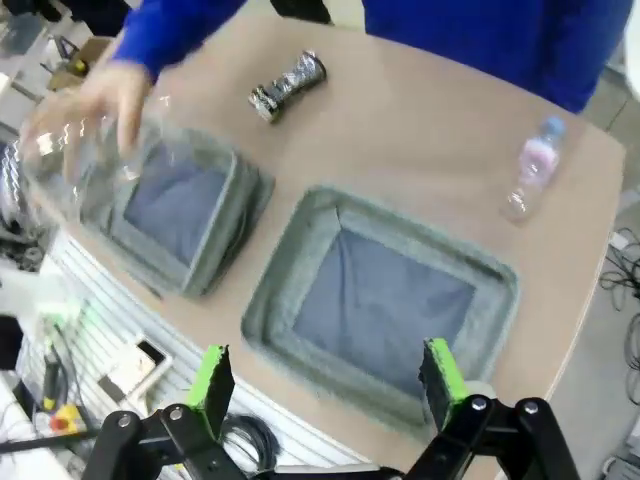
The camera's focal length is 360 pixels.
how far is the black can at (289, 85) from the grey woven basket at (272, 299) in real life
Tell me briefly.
Around 13.0 inches, point to point.
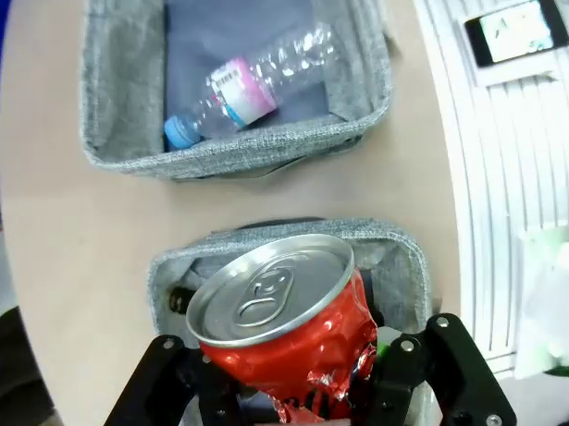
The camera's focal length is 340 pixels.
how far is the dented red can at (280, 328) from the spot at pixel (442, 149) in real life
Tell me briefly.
Around 10.3 inches, point to point.
